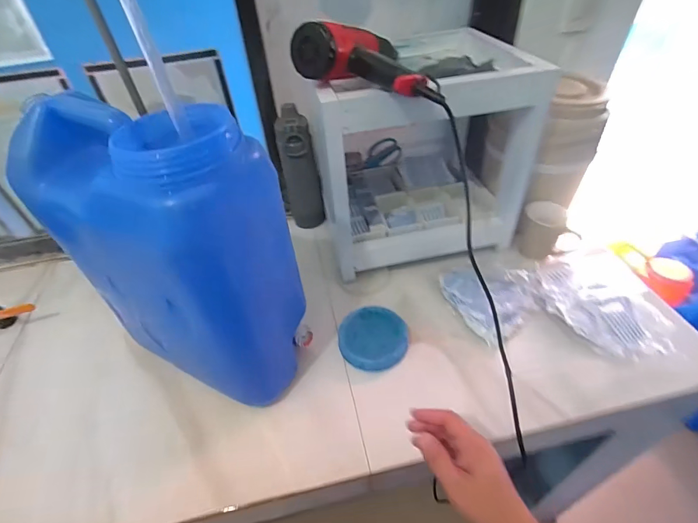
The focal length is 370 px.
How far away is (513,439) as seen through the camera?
1.740 feet

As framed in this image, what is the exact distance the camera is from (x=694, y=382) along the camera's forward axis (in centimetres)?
57.3

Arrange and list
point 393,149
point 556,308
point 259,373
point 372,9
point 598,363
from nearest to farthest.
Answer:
point 259,373, point 598,363, point 556,308, point 372,9, point 393,149

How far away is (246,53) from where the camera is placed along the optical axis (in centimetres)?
68.2

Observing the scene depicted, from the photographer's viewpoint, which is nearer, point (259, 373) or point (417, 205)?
point (259, 373)

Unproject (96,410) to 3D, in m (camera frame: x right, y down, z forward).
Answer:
(-0.402, 0.238, 0.591)

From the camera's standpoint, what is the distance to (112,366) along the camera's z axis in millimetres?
646

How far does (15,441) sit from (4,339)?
0.24m

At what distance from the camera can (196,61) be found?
2.216 feet

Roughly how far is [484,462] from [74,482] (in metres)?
0.55

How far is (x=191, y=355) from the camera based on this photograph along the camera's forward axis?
0.51 meters

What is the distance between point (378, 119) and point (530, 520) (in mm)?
520

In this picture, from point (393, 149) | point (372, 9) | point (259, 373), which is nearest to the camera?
point (259, 373)

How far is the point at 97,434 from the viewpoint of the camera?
0.56 m

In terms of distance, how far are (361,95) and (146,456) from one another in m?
0.60

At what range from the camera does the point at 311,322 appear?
2.215 ft

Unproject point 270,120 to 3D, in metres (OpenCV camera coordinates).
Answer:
(-0.162, -0.292, 0.770)

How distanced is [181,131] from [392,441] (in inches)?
18.56

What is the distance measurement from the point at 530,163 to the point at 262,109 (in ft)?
1.73

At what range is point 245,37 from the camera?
659mm

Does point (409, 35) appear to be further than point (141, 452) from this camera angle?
Yes

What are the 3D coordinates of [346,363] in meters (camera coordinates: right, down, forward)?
(-0.005, 0.171, 0.621)

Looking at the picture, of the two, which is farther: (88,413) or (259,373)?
(88,413)
